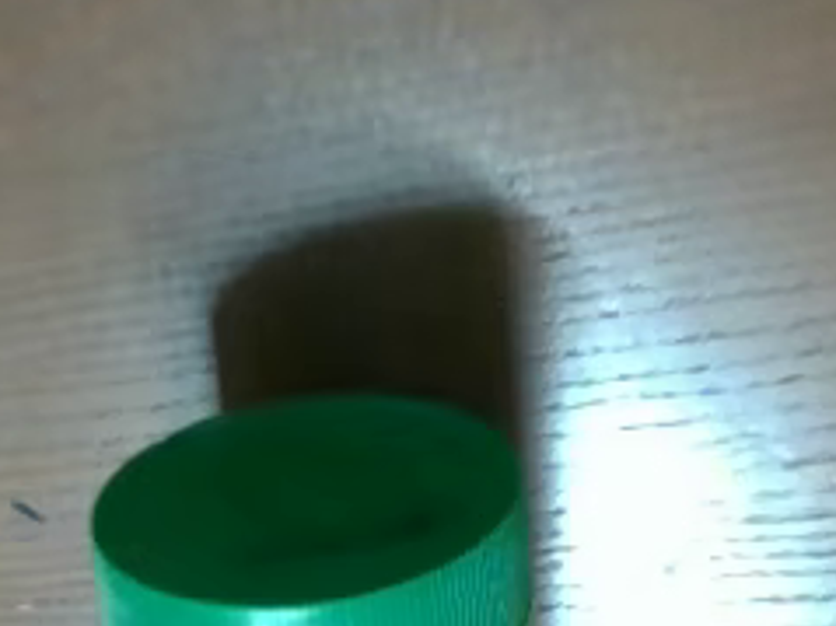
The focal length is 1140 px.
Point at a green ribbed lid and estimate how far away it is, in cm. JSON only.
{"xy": [313, 526], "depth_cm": 15.5}
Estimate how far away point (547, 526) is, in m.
0.210
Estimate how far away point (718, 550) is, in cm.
20.8
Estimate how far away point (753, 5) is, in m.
0.173
